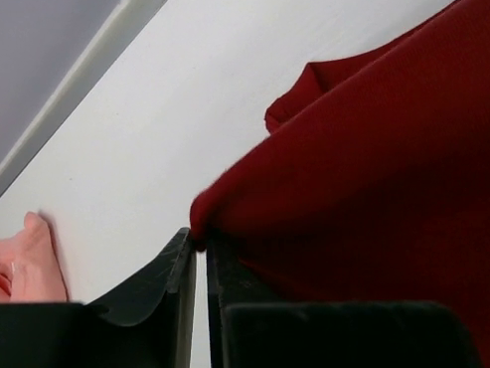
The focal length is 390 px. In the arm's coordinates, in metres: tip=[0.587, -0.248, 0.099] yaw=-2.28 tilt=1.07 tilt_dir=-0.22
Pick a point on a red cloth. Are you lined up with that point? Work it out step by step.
Red cloth: at (388, 190)
Going straight down, the gripper lands at: (295, 223)
Offset right in the image ≈ 0.057 m
Offset up in the image ≈ 0.017 m
Image right, in the arm's axes = (cos(yaw), sin(yaw)) = (cos(-2.28), sin(-2.28)) = (-0.651, -0.759)
Image up, in the arm's axes = (-sin(yaw), cos(yaw)) = (0.759, -0.651)
Move = offset right × image right + offset up × image up = 0.057 × (-0.651, -0.759) + 0.017 × (0.759, -0.651) = (-0.024, -0.054) m
Goal = tip + move = (0.587, -0.248) + (-0.024, -0.054) = (0.563, -0.302) m
Distance to move = √((-0.024)² + (-0.054)²) = 0.059 m
Lined up (within 0.02 m)? 0.059 ≥ 0.02, so no
